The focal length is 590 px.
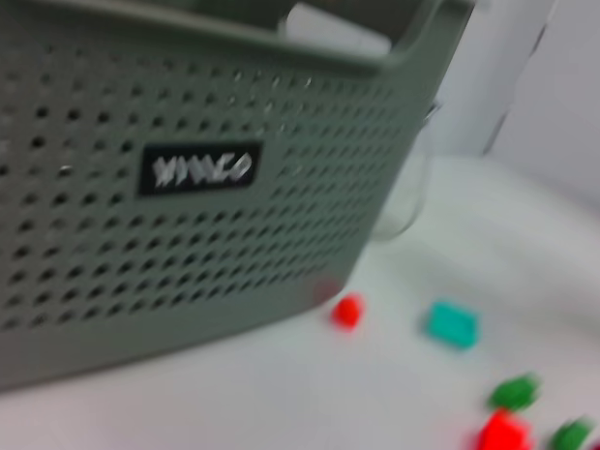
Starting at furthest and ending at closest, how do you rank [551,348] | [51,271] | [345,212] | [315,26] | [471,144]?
1. [471,144]
2. [315,26]
3. [551,348]
4. [345,212]
5. [51,271]

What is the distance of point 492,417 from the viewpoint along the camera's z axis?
319mm

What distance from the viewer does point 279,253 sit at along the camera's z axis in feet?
1.006

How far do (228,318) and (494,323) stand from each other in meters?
0.226

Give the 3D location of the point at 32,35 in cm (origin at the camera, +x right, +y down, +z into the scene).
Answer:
(-7.9, -5.6, 17.4)

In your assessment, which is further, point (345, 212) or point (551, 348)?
point (551, 348)

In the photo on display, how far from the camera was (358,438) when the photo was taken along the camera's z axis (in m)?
0.288

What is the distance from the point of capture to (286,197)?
0.288 meters

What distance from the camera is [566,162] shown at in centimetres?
89.6

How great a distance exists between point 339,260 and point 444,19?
5.77 inches

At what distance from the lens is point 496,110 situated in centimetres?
92.6

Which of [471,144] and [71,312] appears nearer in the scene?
[71,312]

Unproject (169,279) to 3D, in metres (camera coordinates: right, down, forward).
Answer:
(-0.058, 0.024, 0.263)

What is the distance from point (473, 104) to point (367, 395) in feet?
2.131

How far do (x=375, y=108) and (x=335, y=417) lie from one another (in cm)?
15.7

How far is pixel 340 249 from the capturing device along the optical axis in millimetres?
352

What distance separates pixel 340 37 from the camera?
634 mm

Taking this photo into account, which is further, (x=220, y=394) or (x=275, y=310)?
(x=275, y=310)

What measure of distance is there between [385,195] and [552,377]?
0.171 meters

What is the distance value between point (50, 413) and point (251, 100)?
0.154 m

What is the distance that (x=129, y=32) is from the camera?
191mm

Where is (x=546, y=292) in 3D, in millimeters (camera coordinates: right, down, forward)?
(218, 60, 529)

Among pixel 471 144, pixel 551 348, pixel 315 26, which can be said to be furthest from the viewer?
pixel 471 144
